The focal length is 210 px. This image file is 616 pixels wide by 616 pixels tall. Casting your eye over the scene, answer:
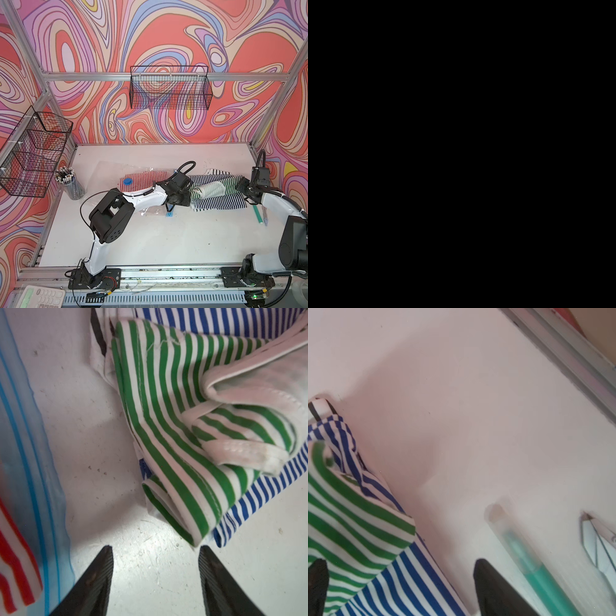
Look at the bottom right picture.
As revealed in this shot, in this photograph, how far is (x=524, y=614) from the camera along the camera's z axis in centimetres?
7.6

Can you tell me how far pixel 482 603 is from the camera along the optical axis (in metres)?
0.100

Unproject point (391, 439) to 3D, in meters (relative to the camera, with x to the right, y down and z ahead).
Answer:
(-0.063, -0.019, 0.175)

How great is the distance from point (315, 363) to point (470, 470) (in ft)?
0.603

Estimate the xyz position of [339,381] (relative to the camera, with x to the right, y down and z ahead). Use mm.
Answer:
(-119, -75, 178)

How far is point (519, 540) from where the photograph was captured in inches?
6.62

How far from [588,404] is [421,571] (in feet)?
0.569

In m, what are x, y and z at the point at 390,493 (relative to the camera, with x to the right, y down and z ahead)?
(-0.059, 0.024, 0.162)

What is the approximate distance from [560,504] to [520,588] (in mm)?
64

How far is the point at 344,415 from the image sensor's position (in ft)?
0.571

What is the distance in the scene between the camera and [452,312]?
0.196 metres

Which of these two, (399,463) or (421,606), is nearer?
(421,606)

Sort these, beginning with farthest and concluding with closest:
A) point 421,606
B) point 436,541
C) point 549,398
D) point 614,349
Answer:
point 614,349, point 549,398, point 436,541, point 421,606

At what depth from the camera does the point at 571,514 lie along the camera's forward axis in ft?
0.593

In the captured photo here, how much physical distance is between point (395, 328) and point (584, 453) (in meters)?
0.190

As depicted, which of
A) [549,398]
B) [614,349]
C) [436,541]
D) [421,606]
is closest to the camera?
[421,606]

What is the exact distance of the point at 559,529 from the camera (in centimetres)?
17.9

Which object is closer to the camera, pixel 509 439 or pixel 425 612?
pixel 425 612

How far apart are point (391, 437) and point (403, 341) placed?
8.9 centimetres

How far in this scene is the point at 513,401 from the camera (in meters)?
0.189

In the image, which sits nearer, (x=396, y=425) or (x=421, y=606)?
(x=421, y=606)

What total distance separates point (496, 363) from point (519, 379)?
0.023 meters

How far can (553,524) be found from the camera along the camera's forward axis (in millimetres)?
179
